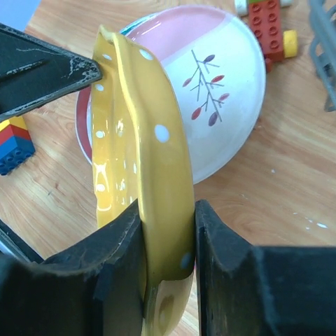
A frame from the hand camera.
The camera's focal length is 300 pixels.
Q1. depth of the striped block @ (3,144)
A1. 419 millimetres

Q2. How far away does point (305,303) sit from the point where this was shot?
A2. 30 millimetres

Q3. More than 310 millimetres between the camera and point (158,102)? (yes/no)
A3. no

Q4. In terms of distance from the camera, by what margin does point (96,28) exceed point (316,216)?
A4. 154 millimetres

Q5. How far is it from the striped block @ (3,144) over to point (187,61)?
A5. 275 millimetres

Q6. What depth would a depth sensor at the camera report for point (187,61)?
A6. 321 millimetres

